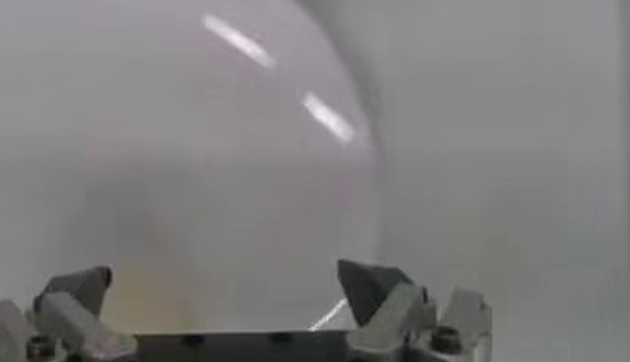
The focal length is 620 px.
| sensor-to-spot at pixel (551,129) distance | 452 mm. |
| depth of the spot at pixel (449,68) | 432 mm. |
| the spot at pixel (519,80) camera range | 447 mm. |
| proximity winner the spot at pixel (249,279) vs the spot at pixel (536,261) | The spot at pixel (249,279). |
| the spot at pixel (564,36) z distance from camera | 460 mm. |
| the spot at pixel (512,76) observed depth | 446 mm. |
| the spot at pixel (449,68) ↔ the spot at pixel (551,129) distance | 82 mm. |
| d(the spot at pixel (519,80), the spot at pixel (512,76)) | 6 mm. |
